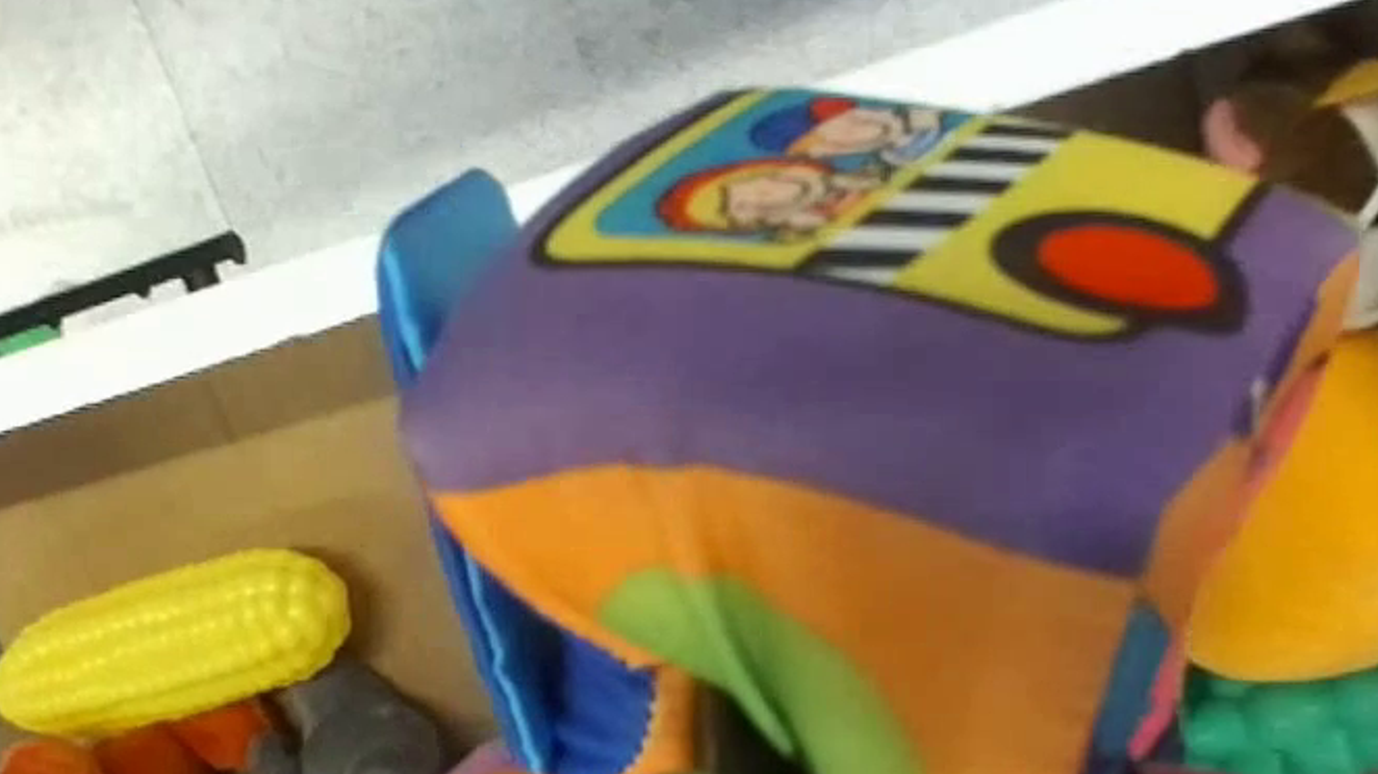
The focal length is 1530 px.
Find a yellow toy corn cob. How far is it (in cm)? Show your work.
Location: (202, 635)
Opposite edges: (148, 577), (189, 714)
Apparent size = √((189 − 148)² + (714 − 577)²) = 143 px
True size ≈ 3.2 cm
Depth = focal length × true size / apparent size = 1530 × 3.2 / 143 = 34.2 cm
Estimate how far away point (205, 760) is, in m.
0.356
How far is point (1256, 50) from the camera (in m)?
0.241
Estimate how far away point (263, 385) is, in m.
0.339
